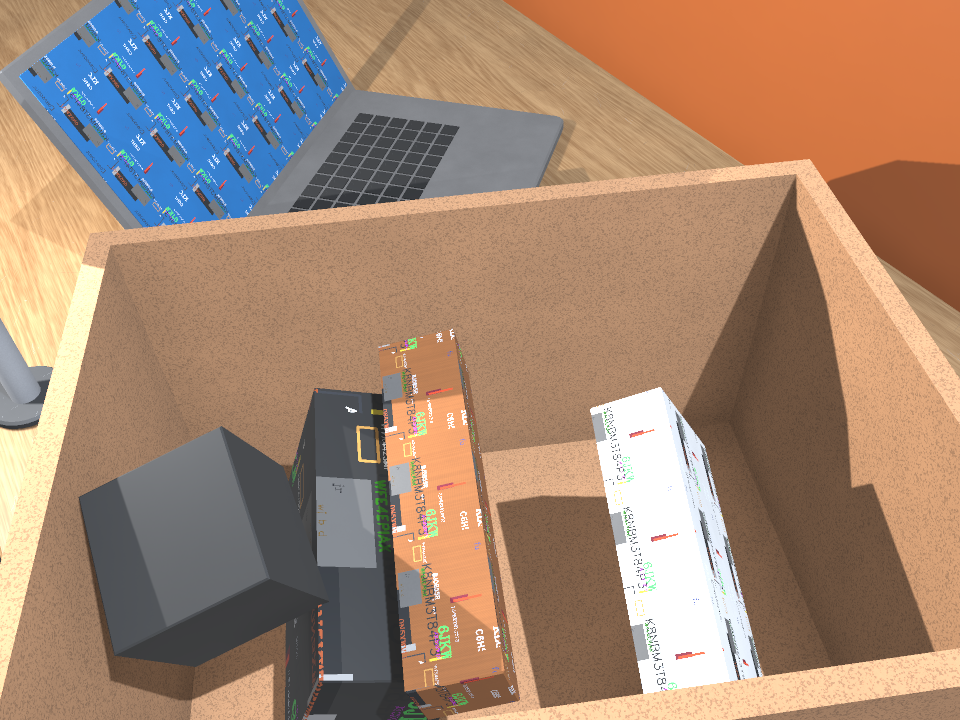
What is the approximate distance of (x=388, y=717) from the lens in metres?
0.429

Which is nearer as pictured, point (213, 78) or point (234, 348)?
point (234, 348)

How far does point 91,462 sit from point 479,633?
0.635 feet

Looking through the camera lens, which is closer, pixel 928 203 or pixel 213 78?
pixel 928 203

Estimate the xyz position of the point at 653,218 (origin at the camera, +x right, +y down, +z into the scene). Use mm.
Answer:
(98, -80, 508)

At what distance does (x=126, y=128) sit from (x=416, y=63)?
0.422 meters

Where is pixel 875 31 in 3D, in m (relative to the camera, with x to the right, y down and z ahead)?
(0.307, -0.255, 0.695)

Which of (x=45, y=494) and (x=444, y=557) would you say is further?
(x=444, y=557)

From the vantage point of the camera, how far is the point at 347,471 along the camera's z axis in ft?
1.526

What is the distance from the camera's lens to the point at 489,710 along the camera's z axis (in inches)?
20.27

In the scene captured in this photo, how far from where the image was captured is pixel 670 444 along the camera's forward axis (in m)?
0.431

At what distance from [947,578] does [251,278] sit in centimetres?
37.8

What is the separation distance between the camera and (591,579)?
0.571 metres

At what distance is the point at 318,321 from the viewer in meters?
0.531

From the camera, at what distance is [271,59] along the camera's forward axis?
872 millimetres

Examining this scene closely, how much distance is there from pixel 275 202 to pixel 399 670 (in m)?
0.550

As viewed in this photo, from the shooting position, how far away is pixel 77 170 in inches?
26.67
